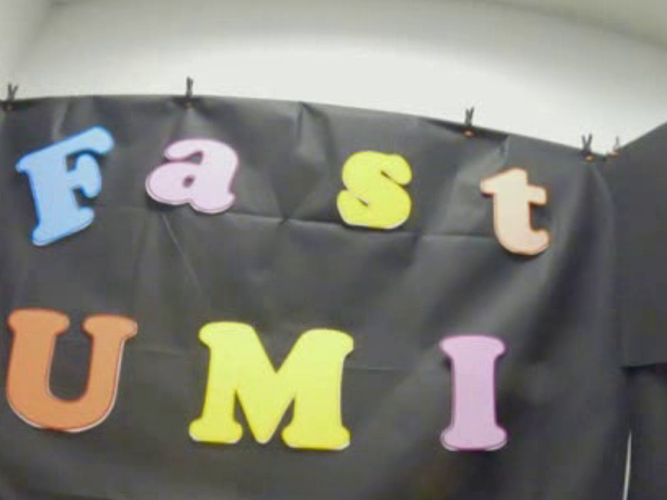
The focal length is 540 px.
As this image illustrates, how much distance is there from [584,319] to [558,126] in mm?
848

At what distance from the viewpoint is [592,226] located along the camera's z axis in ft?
4.594

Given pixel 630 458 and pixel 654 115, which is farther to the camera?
pixel 654 115

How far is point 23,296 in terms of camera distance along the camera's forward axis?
1196 mm

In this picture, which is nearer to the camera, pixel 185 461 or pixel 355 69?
pixel 185 461

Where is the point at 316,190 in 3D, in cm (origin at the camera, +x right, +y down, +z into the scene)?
(-4.4, -18.3, 140.9)

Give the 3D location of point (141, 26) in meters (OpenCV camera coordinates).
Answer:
(-0.785, -1.139, 2.012)

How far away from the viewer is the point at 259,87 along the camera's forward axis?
168.3 cm

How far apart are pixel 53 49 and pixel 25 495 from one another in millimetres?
1997

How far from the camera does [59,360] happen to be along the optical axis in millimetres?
1116

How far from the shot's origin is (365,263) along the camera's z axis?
130.7cm

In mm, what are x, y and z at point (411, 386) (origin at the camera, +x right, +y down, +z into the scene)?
(172, 339, 1133)

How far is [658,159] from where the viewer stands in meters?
1.326

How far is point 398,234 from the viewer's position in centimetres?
136.2

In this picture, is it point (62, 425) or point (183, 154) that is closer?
point (62, 425)

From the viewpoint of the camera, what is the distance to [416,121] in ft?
5.177

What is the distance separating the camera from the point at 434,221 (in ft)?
4.563

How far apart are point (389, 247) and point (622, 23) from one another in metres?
2.157

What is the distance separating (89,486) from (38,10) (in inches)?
97.39

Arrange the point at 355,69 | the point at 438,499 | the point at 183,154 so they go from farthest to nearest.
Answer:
1. the point at 355,69
2. the point at 183,154
3. the point at 438,499

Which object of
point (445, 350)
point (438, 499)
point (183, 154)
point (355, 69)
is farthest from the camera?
point (355, 69)

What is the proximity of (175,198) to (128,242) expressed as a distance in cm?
18.1

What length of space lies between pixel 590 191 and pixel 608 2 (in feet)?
5.191
